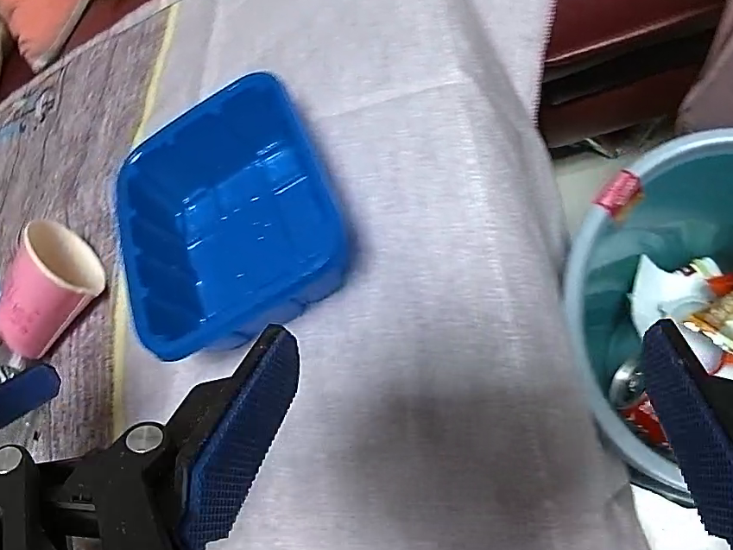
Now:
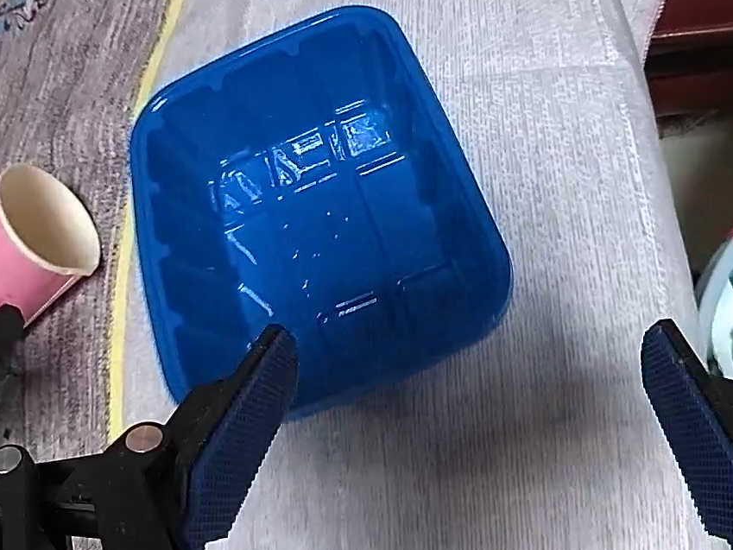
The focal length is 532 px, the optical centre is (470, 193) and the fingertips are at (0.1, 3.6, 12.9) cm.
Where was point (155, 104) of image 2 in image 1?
[132, 159]
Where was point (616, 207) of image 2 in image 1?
[452, 184]
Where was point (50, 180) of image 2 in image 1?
[64, 229]
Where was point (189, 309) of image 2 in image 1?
[156, 289]
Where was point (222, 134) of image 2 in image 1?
[182, 178]
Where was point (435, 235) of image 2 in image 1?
[321, 227]
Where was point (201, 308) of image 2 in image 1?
[165, 291]
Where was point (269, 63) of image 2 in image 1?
[206, 122]
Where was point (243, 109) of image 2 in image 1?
[194, 158]
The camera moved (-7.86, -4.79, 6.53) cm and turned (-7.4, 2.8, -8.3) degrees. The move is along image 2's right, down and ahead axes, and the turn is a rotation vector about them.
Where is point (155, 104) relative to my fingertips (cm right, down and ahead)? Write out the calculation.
Match in image 1: (132, 159)
Lens distortion: too large to triangulate
Depth ≈ 19.0 cm
Right of the camera ≈ -13.0 cm
Down from the camera ≈ -3.7 cm
From the fingertips = (right, down, depth) - fingertips = (-13.0, -3.7, 19.0) - (0.1, 3.6, 12.9) = (-13.1, -7.3, 6.1) cm
Between the fingers? no
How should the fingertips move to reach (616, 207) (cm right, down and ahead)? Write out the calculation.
Match in image 1: (452, 184)
Lens distortion: small
Without the rotation = (452, 184) rotated by (7.4, -2.8, 8.3) degrees = (432, 110)
Parallax in x = 432 - 616 = -184 px
Pixels from centre = 432 - 470 = -38 px
Depth = (focal length * move right - pixels from centre * move ahead) / parallax = (532 * (-7.86) - (-38) * 6.53) / (-184) = (-4181.52 - (-248.14)) / (-184) = -3933.38 / (-184) = 21.4 cm
Right of the camera = (x - centre x) * depth / focal length = (616 - 470) * 21.4 / 532 = 5.9 cm
Down from the camera = (y - centre y) * depth / focal length = (207 - 193) * 21.4 / 532 = 0.6 cm
From the fingertips = (right, down, depth) - fingertips = (5.9, 0.6, 21.4) - (0.1, 3.6, 12.9) = (5.8, -3.0, 8.5) cm
Between the fingers? no
